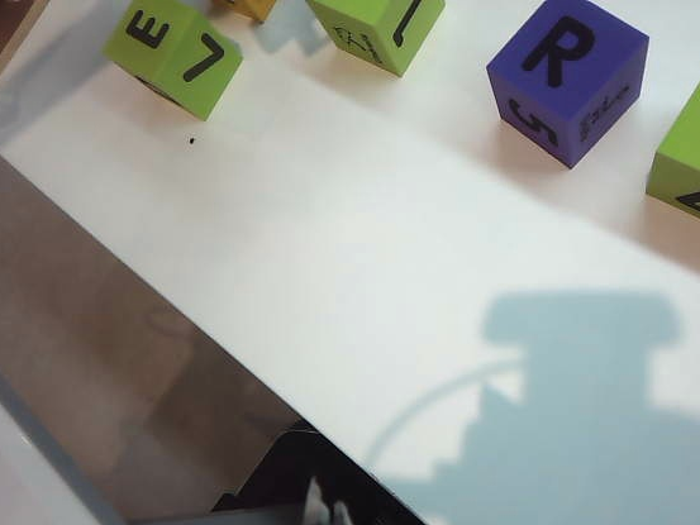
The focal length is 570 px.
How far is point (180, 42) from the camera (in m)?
0.340
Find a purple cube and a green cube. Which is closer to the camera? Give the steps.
Purple cube: pixel (566, 76), depth: about 25.8 cm
Green cube: pixel (163, 43), depth: about 34.1 cm
Depths: 25.8 < 34.1
Closer to the camera: purple cube
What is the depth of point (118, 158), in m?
0.406
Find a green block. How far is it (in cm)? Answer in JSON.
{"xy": [382, 32], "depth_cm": 30.5}
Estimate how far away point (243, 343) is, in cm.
34.8
